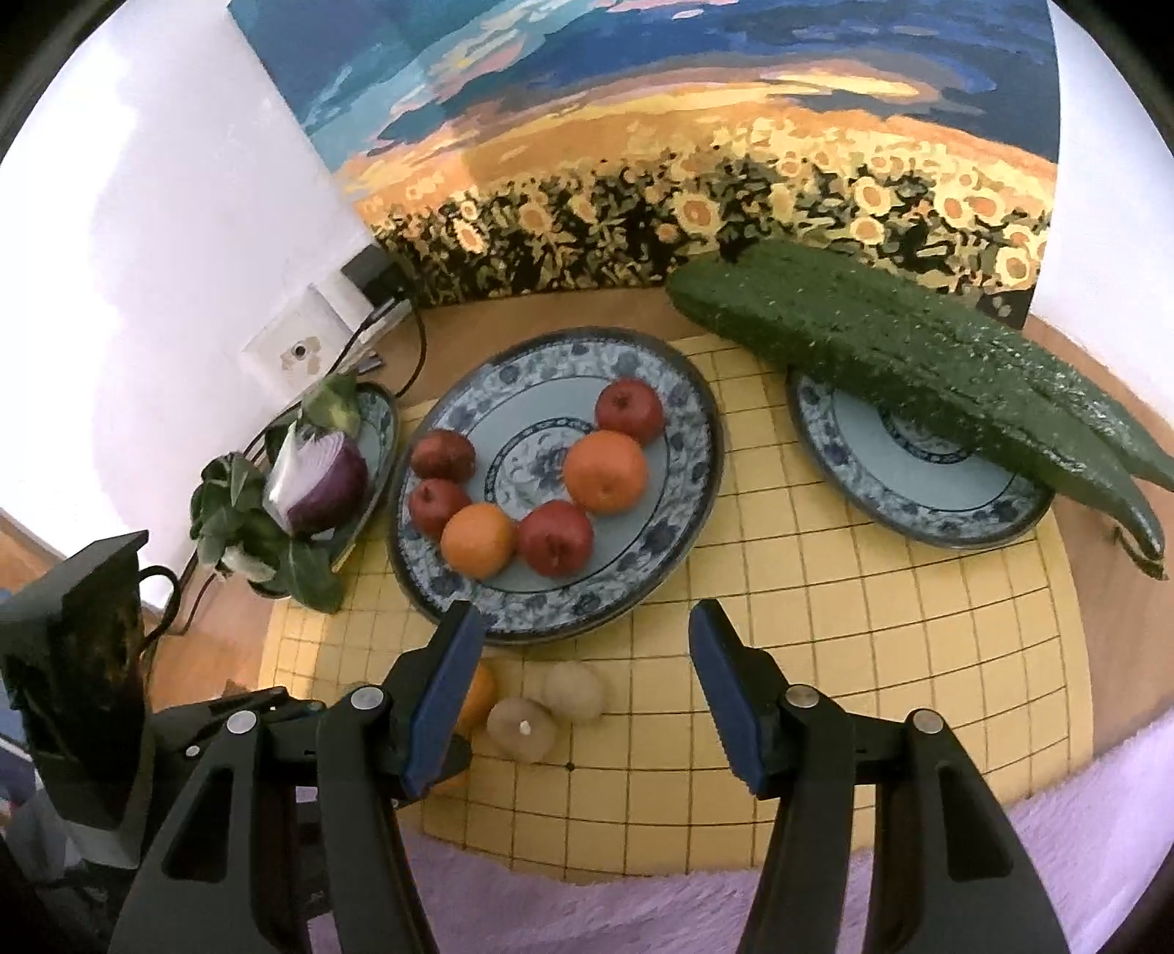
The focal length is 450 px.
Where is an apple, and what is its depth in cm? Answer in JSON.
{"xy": [556, 534], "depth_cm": 17.5}
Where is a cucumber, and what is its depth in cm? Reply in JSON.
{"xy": [870, 332], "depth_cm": 14.6}
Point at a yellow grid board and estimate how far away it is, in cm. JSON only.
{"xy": [894, 624], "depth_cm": 13.9}
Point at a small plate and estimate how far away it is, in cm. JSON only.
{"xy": [527, 402], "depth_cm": 25.6}
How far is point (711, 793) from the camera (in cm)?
13.3
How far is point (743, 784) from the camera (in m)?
0.13
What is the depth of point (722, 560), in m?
0.18
